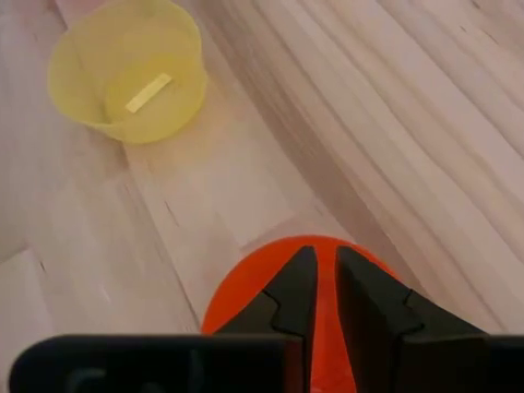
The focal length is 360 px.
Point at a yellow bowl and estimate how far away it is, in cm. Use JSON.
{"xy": [130, 71], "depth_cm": 31.5}
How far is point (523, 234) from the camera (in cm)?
23.7
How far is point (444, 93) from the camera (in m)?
0.280
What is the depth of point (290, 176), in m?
0.266
